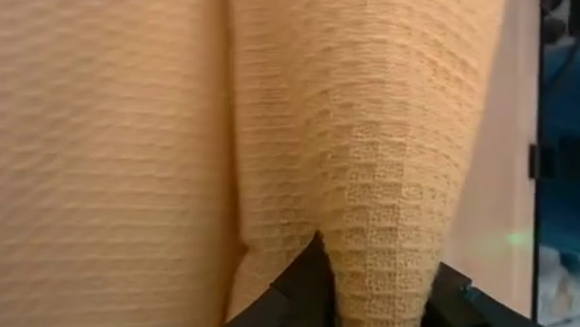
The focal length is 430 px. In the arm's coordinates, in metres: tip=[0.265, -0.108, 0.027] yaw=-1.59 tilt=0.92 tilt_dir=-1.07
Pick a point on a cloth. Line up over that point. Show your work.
Cloth: at (180, 103)
Going straight down, the gripper lands at: (278, 250)
Gap right in the image: about -0.035 m
Gap up in the image: about 0.038 m
Image right, in the arm's axes = (cos(yaw), sin(yaw)) = (cos(-1.59), sin(-1.59)) = (-0.019, -1.000)
Image up, in the arm's axes = (-sin(yaw), cos(yaw)) = (1.000, -0.019)
Move = gap right * image right + gap up * image up = -0.035 * (-0.019, -1.000) + 0.038 * (1.000, -0.019) = (0.039, 0.034) m
New position = tip + move = (0.265, -0.108) + (0.039, 0.034) = (0.304, -0.074) m
Distance to move = sqrt(0.039^2 + 0.034^2) = 0.052 m
Lined up before the move (within 0.02 m)? 0.052 >= 0.02, so no
